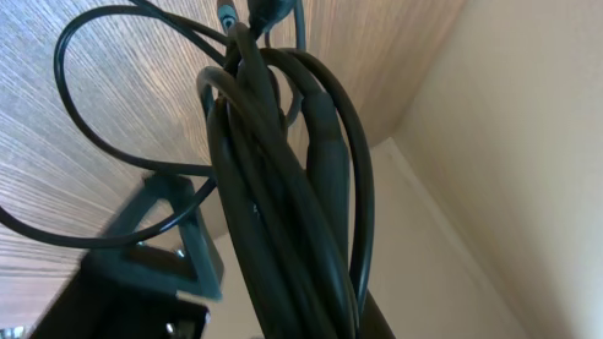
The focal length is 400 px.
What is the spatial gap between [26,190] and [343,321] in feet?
1.23

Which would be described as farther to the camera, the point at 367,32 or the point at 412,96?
the point at 412,96

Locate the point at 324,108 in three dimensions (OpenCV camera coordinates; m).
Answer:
(0.006, -0.014, 0.094)

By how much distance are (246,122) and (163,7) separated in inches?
8.31

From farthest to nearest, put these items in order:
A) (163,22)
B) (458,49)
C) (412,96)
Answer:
1. (412,96)
2. (458,49)
3. (163,22)

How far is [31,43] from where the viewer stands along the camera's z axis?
235 mm

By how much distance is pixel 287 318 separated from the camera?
0.07 meters

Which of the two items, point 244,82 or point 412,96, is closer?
point 244,82

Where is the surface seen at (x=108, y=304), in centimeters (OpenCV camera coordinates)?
(-9.0, 6.4, 19.6)

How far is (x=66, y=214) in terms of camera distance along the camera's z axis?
1.432ft

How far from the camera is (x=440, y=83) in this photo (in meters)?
0.64

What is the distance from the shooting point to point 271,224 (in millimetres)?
79

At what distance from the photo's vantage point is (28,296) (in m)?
0.58

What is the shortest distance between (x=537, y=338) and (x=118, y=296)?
90.5 cm

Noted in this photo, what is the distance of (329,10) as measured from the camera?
35.6 cm

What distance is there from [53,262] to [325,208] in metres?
0.56

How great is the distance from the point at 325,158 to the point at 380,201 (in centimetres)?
84.3

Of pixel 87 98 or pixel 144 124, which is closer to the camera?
pixel 87 98

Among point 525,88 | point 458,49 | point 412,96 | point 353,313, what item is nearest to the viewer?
point 353,313

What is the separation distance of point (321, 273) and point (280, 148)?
0.03 m

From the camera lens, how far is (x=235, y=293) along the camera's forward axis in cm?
84.9

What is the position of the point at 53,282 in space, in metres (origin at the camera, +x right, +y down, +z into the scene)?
(-0.346, 0.158, 0.589)

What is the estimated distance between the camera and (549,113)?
1.526 feet
